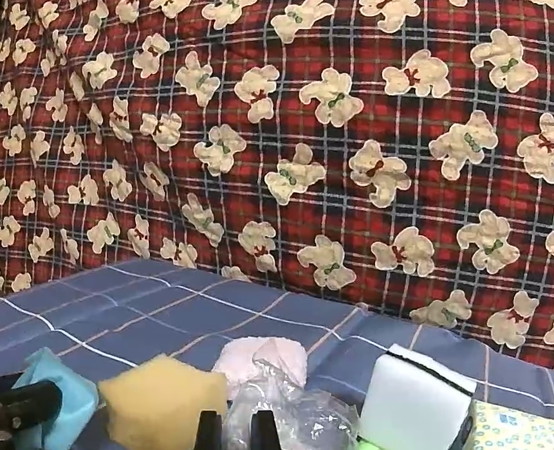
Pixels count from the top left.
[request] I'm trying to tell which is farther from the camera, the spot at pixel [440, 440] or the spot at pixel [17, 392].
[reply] The spot at pixel [440, 440].
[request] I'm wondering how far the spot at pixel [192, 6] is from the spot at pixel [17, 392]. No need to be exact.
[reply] 54 centimeters.
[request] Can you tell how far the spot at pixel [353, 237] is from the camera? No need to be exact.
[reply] 47 centimeters.
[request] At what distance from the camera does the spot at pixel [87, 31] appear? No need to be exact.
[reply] 59 centimeters.
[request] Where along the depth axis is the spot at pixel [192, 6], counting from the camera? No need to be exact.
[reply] 50 centimeters.
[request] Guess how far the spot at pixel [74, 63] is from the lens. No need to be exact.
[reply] 59 centimeters.
